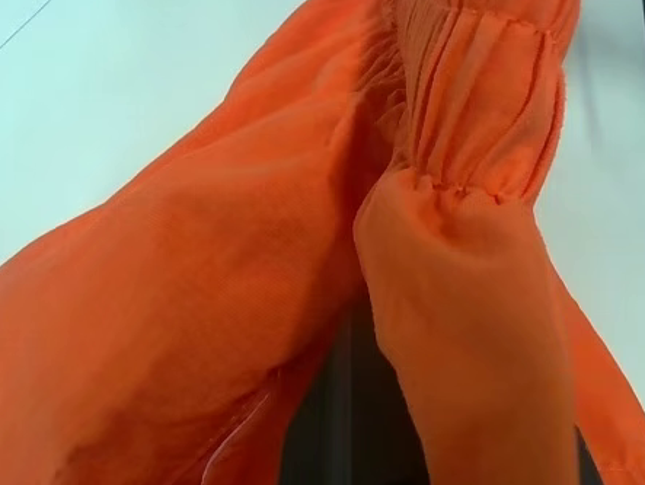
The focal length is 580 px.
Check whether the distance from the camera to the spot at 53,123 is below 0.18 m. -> No
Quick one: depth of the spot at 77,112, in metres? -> 0.311 m
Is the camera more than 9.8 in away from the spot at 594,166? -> Yes
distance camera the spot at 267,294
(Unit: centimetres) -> 8.4 cm
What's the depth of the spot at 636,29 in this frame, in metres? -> 0.405 m
